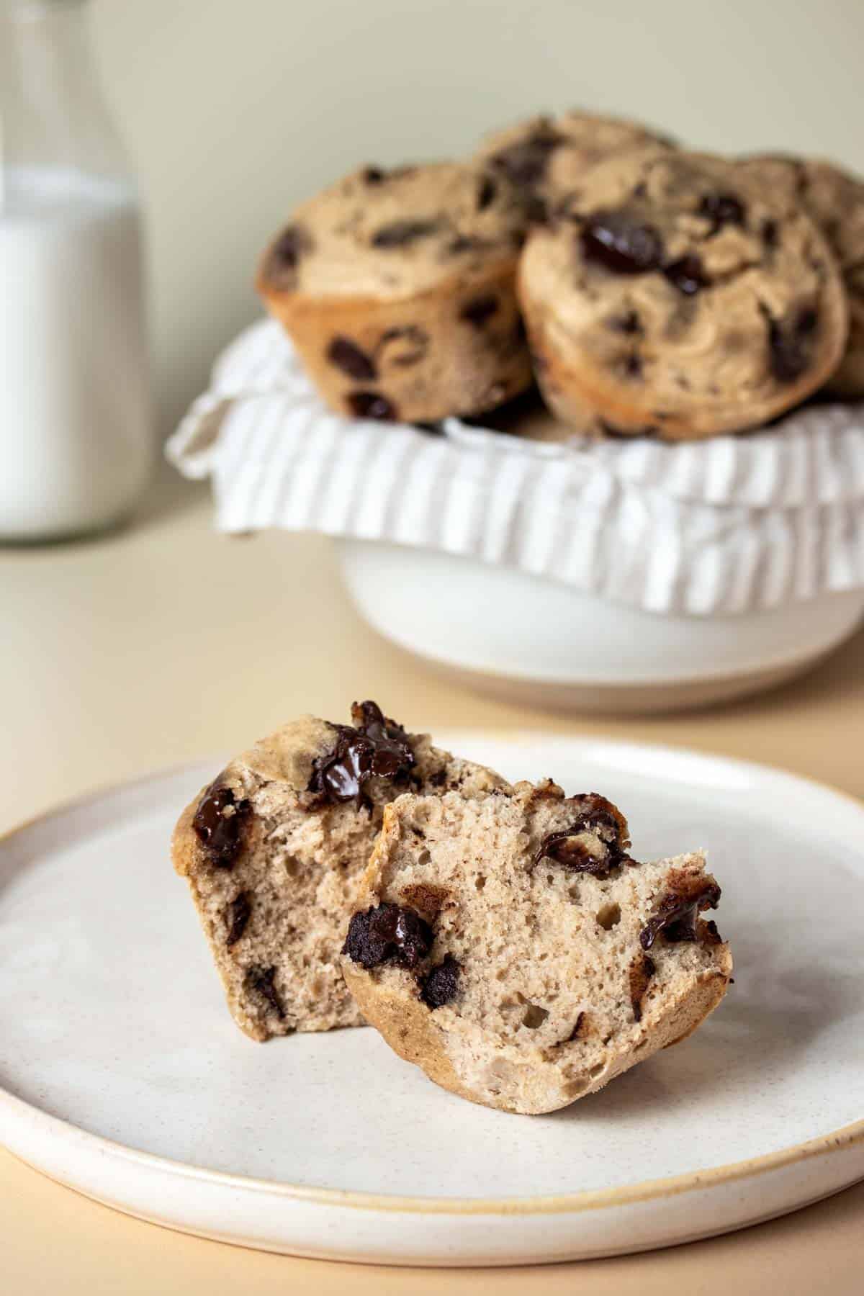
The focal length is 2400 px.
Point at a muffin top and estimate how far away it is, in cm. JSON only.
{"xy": [690, 285], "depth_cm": 55.9}
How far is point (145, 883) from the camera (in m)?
0.49
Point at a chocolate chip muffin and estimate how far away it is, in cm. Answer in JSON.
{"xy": [530, 945], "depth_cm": 42.7}
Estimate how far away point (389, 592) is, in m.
0.61
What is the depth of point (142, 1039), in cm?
43.8
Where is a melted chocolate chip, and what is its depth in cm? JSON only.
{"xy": [361, 754], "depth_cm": 44.7}
